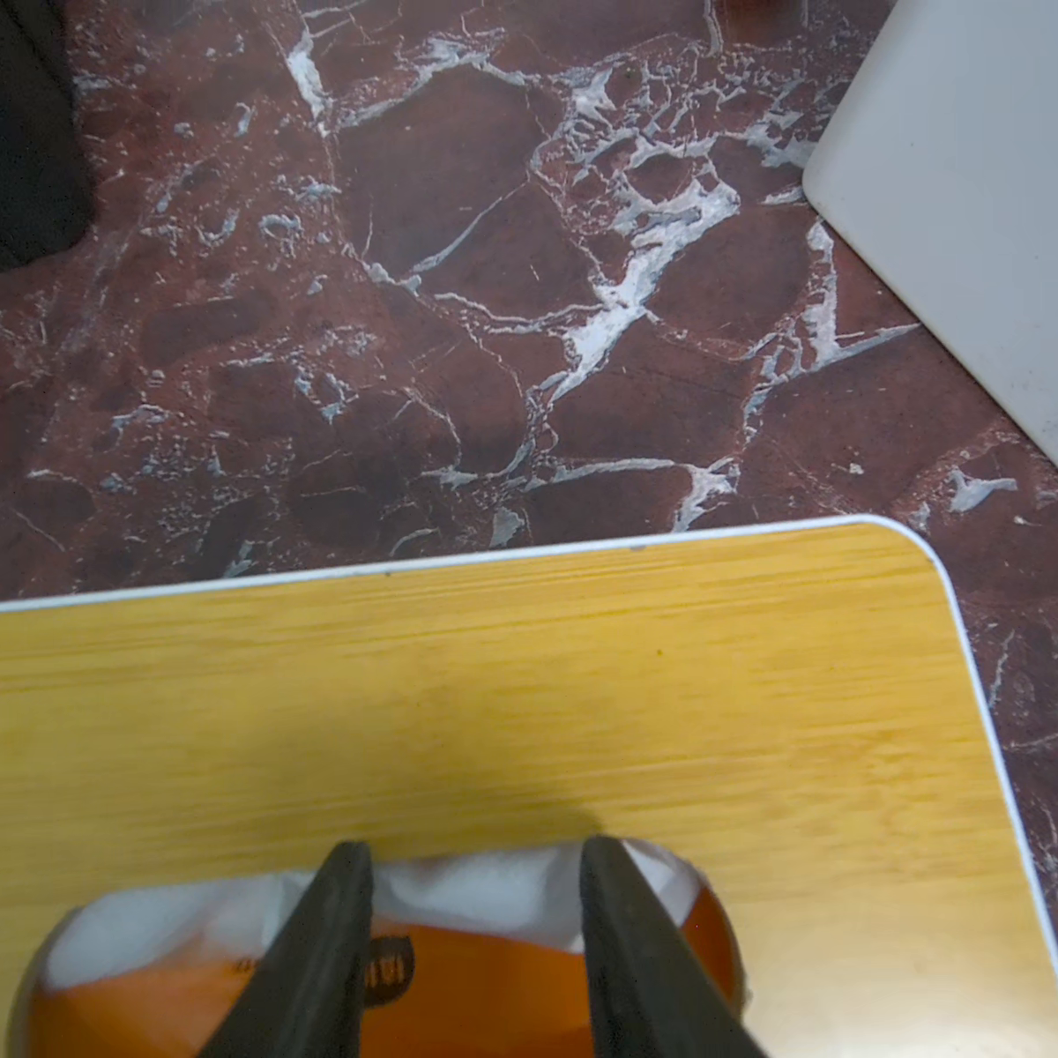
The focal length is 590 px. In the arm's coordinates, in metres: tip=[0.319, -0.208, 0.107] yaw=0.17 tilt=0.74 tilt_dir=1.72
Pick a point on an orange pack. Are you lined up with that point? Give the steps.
Orange pack: at (456, 998)
Where the gripper would land, going straight down: (475, 862)
Offset right in the picture ≈ -0.004 m
Offset up in the picture ≈ -0.021 m
Picture right, in the arm's axes = (cos(yaw), sin(yaw)) = (cos(0.17), sin(0.17)) = (0.986, 0.169)
Picture up, in the arm's axes = (-sin(yaw), cos(yaw)) = (-0.169, 0.986)
Move = offset right × picture right + offset up × picture up = -0.004 × (0.986, 0.169) + (-0.021) × (-0.169, 0.986) = (0.000, -0.021) m
Goal = tip + move = (0.319, -0.208) + (0.000, -0.021) = (0.319, -0.229) m
Length of the move = √(0.000² + (-0.021)²) = 0.021 m
Lined up (within 0.02 m)? 0.021 ≥ 0.02, so no
